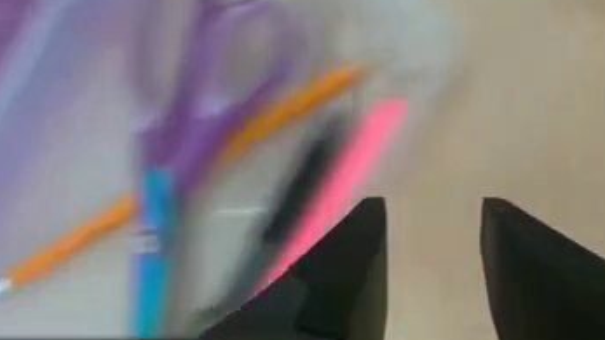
Query: Has point (597, 82) got more than 70 mm of space between it and the camera? (Y/N)
Result: Y.
Query: How far away from the viewer does point (267, 44) sit in millimetres? Roughly is fine.
Result: 213 mm.
Query: Is the separation between point (135, 32) and the camera under 500 mm? (Y/N)
Result: Y.
Query: Give me the depth of point (447, 332). Use millimetres. Roughly is fine.
Result: 189 mm.
Query: Answer this for the image: point (448, 244) closer to the camera than point (9, 14)? (Y/N)
Result: Y.
Query: Find the depth of point (243, 208). Use millimetres. Roughly is fine.
Result: 216 mm.
Query: How far would I have to move to get from point (243, 208) to point (267, 44) in a straight line in millimetres? Roughly is fine.
Result: 62 mm.
Query: Next, the distance between point (135, 32) and point (597, 82). Use millimetres. Roughly is fine.
Result: 172 mm.
